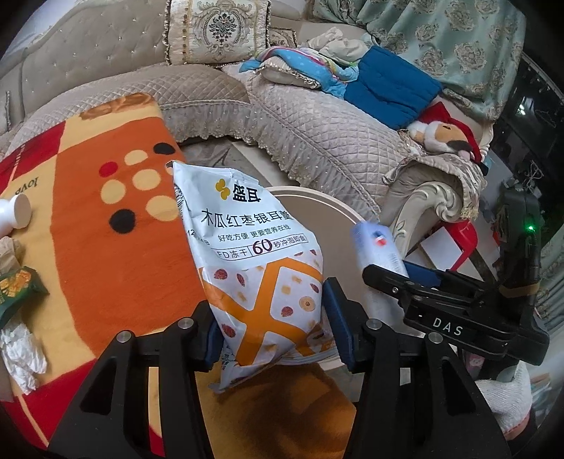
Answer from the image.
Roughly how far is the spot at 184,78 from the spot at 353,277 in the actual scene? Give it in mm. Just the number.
1044
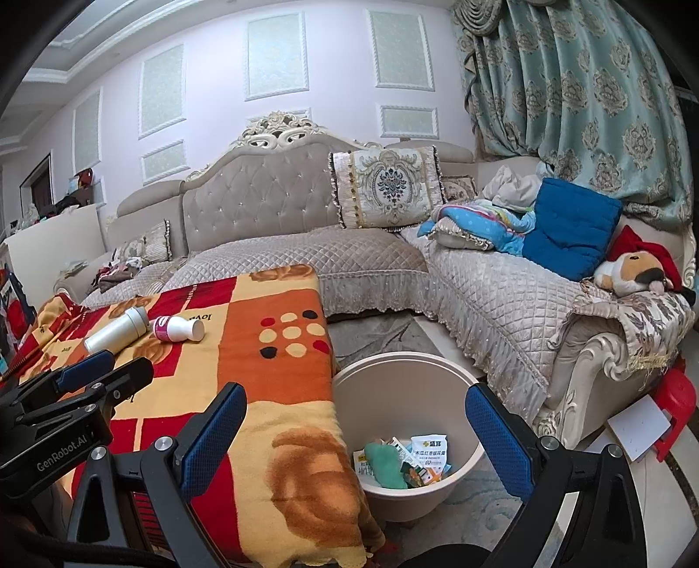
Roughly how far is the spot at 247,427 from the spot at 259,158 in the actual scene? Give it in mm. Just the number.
1782
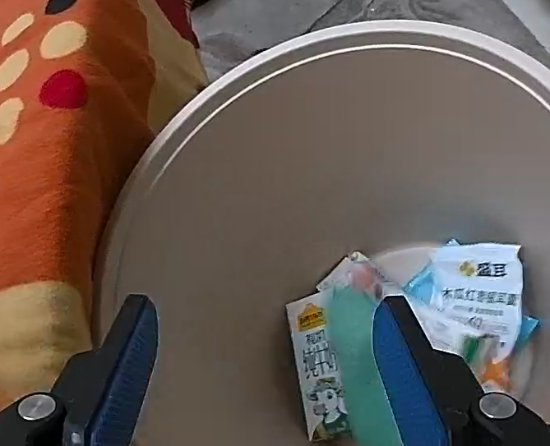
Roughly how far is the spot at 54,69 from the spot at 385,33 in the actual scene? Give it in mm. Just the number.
182
